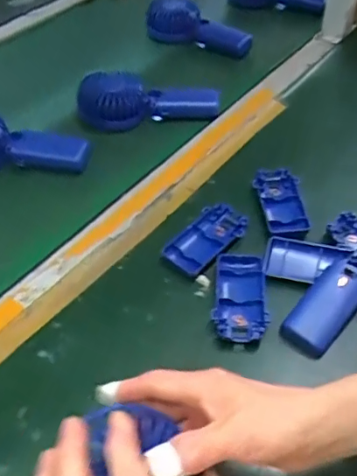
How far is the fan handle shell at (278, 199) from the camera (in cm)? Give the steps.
Opposite edges: (271, 170), (290, 237)
Physical size: about 7.6 cm
Size in pixels = sqrt((290 - 271)^2 + (237 - 170)^2) = 70 px
Focal length: about 510 px
Distance from the camera = focal length * physical size / size in pixels = 510 * 7.6 / 70 = 55.4 cm
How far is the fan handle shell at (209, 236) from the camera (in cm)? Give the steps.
Opposite edges: (174, 268), (235, 210)
Physical size: about 8.4 cm
Size in pixels = sqrt((235 - 174)^2 + (268 - 210)^2) = 84 px
Distance from the camera = focal length * physical size / size in pixels = 510 * 8.4 / 84 = 51.0 cm
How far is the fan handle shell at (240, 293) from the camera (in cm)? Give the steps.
Opposite edges: (243, 254), (238, 344)
Physical size: about 8.2 cm
Size in pixels = sqrt((243 - 238)^2 + (344 - 254)^2) = 90 px
Distance from the camera = focal length * physical size / size in pixels = 510 * 8.2 / 90 = 46.5 cm
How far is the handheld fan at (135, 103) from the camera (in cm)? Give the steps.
Opposite edges: (76, 101), (220, 101)
Physical size: about 19.3 cm
Size in pixels = 220 - 76 = 144 px
Distance from the camera = focal length * physical size / size in pixels = 510 * 19.3 / 144 = 68.4 cm
